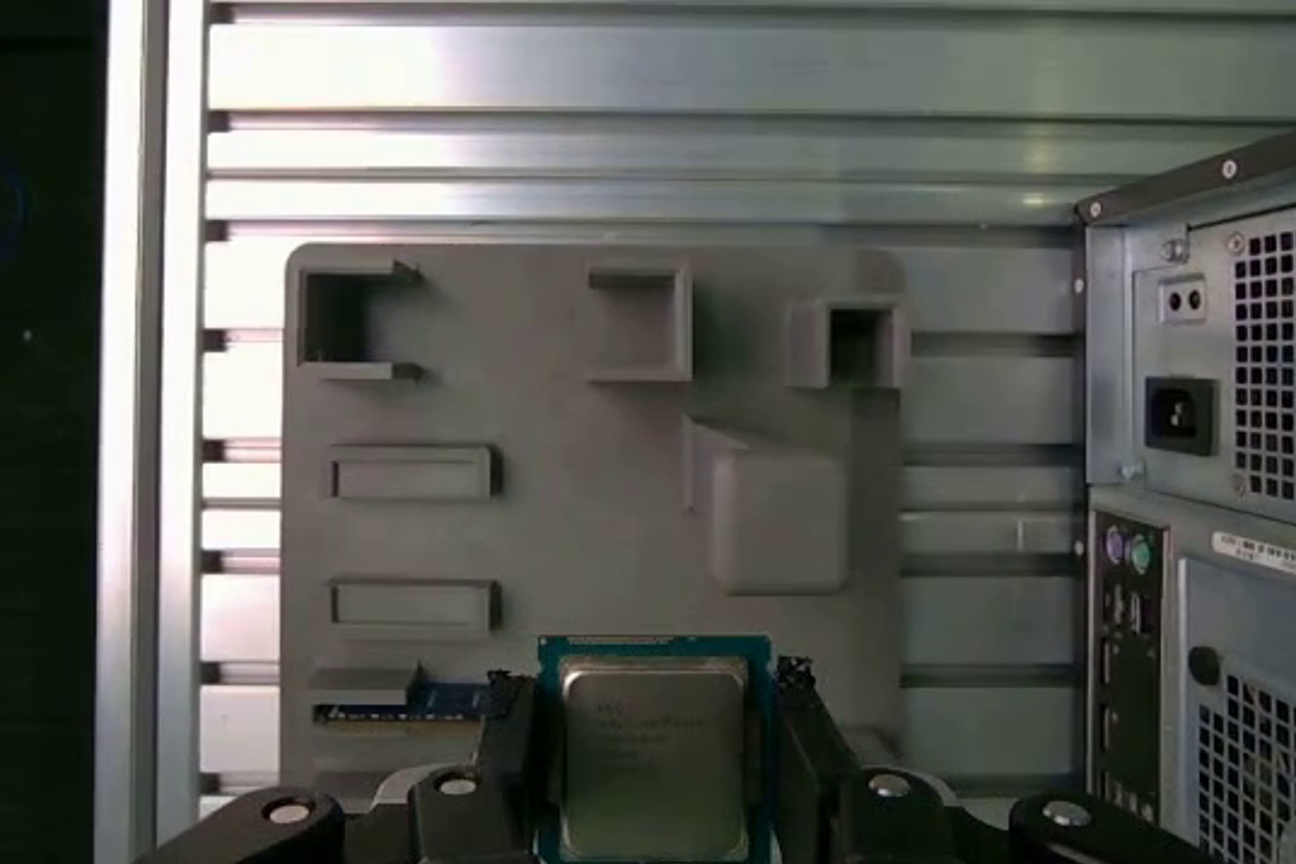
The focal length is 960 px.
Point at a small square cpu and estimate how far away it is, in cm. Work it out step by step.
Pixel: (660, 756)
Opposite edges: (558, 751), (761, 751)
Size in the image = 761 − 558 = 203 px
True size ≈ 3.1 cm
Depth = focal length × true size / size in the image = 960 × 3.1 / 203 = 14.7 cm
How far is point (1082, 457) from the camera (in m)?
0.344
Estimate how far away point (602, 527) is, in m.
0.336
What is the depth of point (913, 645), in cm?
34.2
